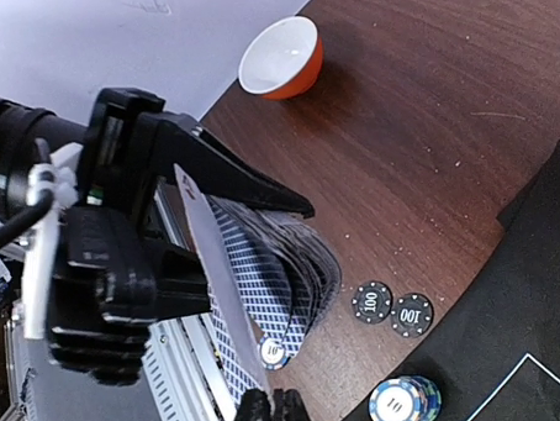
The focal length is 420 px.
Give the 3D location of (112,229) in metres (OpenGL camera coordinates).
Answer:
(-0.047, -0.006, -0.112)

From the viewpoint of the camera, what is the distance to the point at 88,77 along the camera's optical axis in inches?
22.62

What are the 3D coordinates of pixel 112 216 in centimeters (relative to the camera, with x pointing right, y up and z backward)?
(-5.0, -0.2, -11.9)

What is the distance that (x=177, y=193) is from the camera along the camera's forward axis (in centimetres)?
59.1

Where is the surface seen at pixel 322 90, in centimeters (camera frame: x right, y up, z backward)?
(5.2, 14.5, -49.4)

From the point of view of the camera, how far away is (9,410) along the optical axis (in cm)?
65.9

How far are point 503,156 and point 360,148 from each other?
15.1cm

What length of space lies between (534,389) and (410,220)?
0.607ft

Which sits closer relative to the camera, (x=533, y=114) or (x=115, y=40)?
(x=533, y=114)

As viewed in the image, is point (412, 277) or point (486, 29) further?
point (486, 29)

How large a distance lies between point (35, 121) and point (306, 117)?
37.0 cm

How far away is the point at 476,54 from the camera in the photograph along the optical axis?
0.38m

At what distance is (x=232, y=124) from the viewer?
1.896 ft

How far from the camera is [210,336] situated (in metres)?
0.46

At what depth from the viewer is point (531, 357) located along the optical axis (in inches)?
10.28

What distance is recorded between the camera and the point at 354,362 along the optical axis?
0.35m

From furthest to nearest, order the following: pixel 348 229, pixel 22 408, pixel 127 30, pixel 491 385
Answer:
pixel 22 408, pixel 127 30, pixel 348 229, pixel 491 385

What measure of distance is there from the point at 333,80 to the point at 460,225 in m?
0.24

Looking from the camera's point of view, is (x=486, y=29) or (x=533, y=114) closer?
(x=533, y=114)

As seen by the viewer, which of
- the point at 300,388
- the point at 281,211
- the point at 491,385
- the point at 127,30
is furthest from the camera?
the point at 127,30

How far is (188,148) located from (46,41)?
51.3 centimetres

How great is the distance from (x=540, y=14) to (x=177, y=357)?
562 millimetres

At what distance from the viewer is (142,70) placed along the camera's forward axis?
1.992 ft
